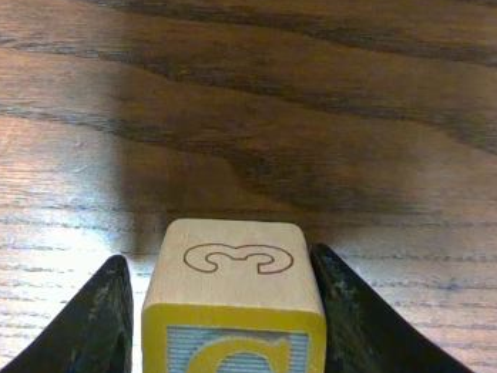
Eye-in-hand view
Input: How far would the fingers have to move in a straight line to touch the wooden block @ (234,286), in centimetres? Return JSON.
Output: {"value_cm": 2}
